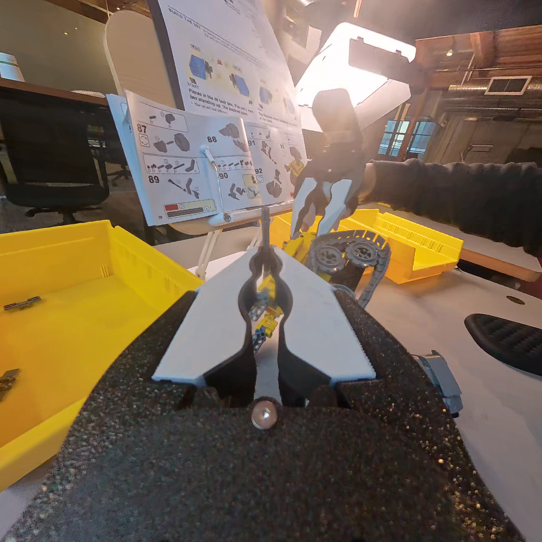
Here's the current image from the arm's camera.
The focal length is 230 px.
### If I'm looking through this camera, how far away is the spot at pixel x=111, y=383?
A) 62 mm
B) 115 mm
A

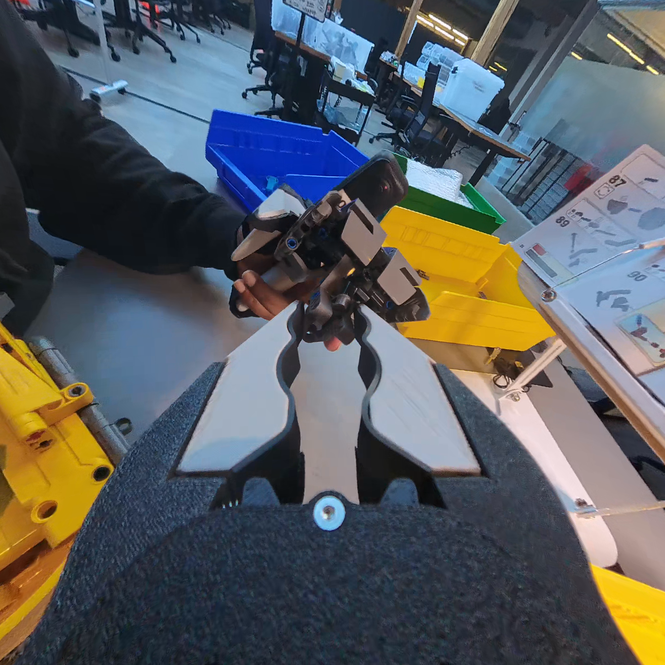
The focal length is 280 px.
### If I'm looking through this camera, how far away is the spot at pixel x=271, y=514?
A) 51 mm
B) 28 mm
A

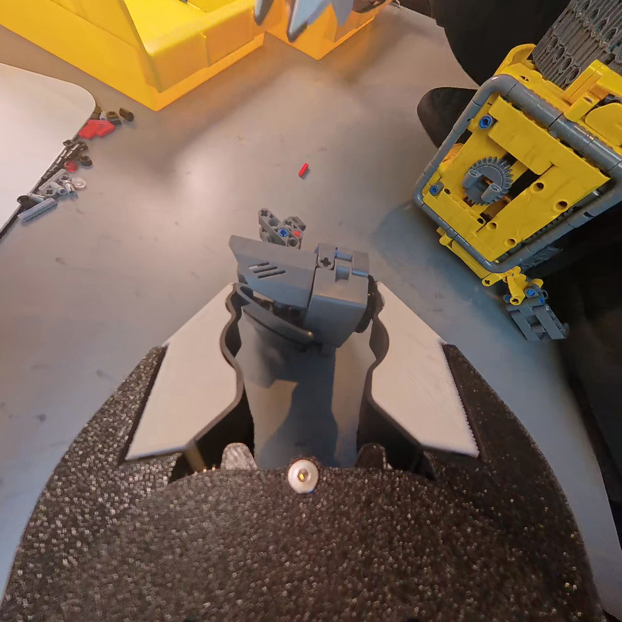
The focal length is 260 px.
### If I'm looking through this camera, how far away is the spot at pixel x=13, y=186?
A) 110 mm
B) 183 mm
B

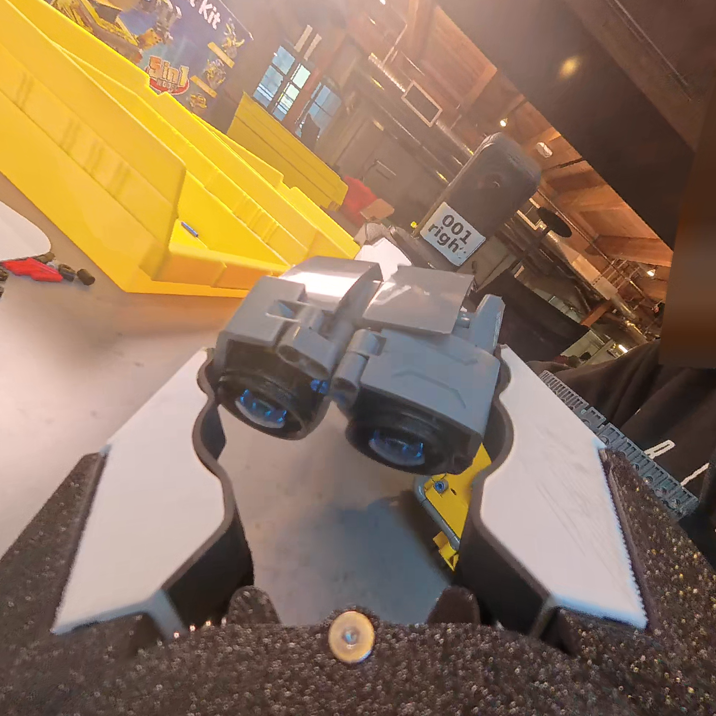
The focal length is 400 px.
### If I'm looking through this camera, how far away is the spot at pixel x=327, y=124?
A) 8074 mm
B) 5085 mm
B

